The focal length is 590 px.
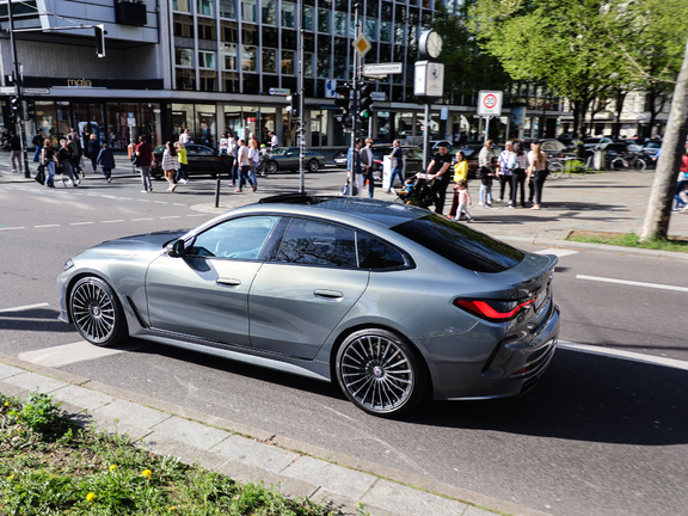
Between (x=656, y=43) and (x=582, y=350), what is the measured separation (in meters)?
24.4

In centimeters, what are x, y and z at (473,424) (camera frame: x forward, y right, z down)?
(430, 94, 121)

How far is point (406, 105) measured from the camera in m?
56.0

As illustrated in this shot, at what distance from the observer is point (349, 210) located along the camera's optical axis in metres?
4.74

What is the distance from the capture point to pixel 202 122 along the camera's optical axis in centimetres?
4400

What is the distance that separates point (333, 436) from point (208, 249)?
194cm

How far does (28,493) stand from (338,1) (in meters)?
51.5

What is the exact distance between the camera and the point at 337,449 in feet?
12.7

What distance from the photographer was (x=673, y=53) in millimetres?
24202

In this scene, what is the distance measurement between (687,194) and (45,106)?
127 feet

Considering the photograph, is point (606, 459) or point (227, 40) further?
point (227, 40)

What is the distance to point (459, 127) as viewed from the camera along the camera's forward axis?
64679 millimetres

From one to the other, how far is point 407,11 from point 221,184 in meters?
38.4

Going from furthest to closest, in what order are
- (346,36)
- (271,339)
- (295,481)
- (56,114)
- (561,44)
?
(346,36), (56,114), (561,44), (271,339), (295,481)

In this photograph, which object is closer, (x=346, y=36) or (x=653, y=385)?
(x=653, y=385)

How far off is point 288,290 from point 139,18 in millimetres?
41505

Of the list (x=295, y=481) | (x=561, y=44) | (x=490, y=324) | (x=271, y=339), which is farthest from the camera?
(x=561, y=44)

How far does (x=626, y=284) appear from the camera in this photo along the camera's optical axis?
8.50 metres

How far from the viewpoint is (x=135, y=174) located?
1138 inches

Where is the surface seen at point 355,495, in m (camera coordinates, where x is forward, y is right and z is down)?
(3.19, 0.06, 1.28)

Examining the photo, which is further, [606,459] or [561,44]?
[561,44]

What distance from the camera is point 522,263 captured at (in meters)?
4.59

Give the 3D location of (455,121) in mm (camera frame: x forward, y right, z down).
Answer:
(64138, 12064, -14786)
